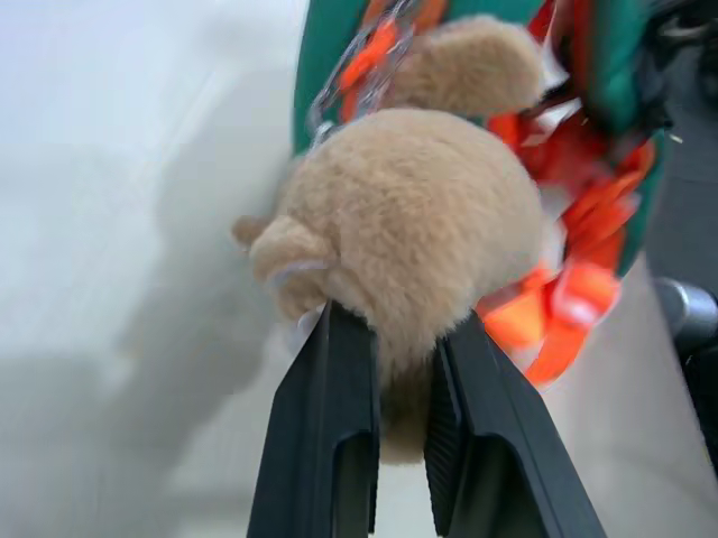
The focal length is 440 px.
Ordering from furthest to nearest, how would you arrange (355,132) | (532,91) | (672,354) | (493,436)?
(672,354) → (532,91) → (355,132) → (493,436)

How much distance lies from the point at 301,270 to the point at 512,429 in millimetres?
42

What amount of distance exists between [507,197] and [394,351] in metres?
0.036

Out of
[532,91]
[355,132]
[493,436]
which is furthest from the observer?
[532,91]

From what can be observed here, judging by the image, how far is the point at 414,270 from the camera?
71 mm

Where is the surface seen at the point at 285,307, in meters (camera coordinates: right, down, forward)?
(-0.014, 0.007, 0.085)

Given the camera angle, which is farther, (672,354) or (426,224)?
(672,354)

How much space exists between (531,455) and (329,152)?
6.2cm

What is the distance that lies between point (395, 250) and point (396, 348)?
16 mm

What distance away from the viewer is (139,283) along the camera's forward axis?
0.285 meters

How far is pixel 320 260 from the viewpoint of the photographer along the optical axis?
0.076m

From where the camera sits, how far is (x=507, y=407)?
0.212 ft

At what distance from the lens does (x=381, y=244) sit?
0.073 meters

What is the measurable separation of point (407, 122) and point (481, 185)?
0.066ft

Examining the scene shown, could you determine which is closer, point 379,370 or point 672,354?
point 379,370

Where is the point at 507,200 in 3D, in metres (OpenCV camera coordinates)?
(0.027, -0.013, 0.081)

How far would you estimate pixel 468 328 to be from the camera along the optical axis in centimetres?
7.0

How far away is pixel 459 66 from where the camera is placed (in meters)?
0.131

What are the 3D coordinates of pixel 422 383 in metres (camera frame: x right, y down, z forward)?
(0.010, 0.019, 0.072)

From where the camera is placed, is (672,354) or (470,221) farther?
(672,354)

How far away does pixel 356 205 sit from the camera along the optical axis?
0.076m

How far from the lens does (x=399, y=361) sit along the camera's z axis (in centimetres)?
7.2
